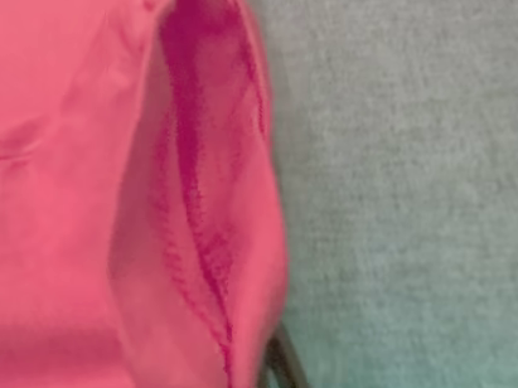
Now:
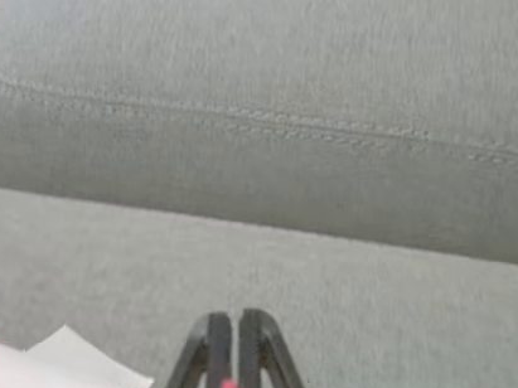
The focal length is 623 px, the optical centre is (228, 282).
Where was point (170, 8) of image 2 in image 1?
out of view
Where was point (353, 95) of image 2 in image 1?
out of view
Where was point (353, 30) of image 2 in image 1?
out of view
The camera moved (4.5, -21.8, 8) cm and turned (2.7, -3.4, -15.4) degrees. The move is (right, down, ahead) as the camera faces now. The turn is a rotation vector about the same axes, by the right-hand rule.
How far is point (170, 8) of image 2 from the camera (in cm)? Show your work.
In image 1: out of view, so can't triangulate
Depth ≈ 36.7 cm
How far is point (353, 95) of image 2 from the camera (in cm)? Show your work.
In image 1: out of view, so can't triangulate
Depth ≈ 33.1 cm
